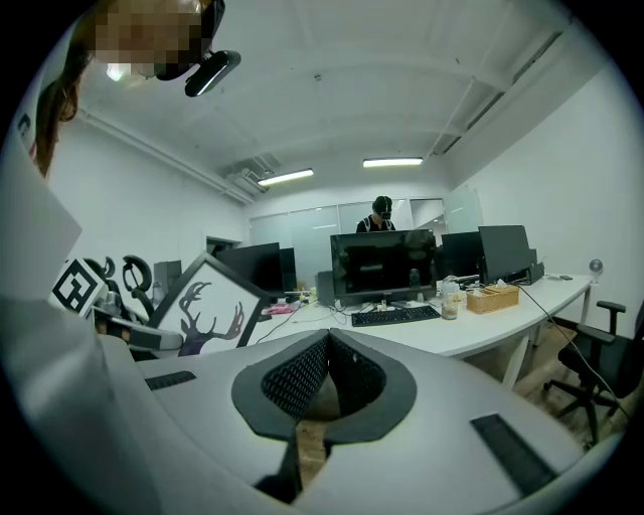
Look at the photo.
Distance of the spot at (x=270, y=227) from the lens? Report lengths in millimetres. 3161
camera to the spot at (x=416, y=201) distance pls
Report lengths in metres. 2.926
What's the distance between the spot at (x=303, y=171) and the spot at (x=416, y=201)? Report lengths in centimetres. 250.3
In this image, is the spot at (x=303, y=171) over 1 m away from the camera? Yes
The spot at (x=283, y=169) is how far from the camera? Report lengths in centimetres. 309.3
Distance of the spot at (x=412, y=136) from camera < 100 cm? No
